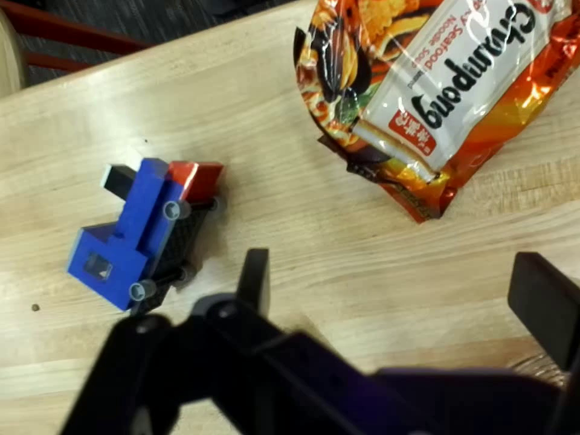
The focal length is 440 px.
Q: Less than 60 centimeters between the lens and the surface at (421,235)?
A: Yes.
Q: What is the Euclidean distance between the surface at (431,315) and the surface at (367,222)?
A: 7 centimeters.
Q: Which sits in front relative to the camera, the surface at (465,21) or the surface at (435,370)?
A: The surface at (465,21).
